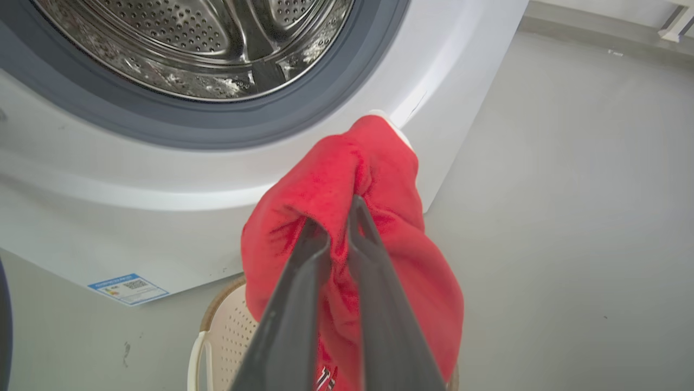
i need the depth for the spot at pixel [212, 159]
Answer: around 12.2 inches
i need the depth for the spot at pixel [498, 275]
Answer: around 20.9 inches
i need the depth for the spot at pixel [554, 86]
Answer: around 37.6 inches
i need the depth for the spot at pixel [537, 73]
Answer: around 39.5 inches
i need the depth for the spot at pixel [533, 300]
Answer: around 19.7 inches
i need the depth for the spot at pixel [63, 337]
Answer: around 18.2 inches
